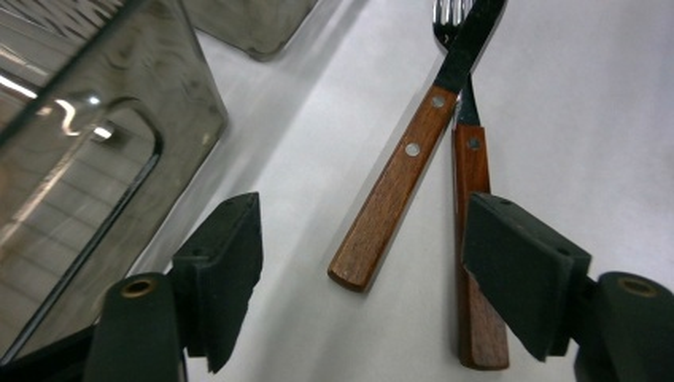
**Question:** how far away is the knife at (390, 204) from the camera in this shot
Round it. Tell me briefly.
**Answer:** 14 centimeters from the camera.

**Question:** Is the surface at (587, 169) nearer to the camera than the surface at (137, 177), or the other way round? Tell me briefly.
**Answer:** The surface at (137, 177) is nearer.

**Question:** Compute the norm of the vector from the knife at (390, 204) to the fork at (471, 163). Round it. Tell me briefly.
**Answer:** roughly 4 centimeters

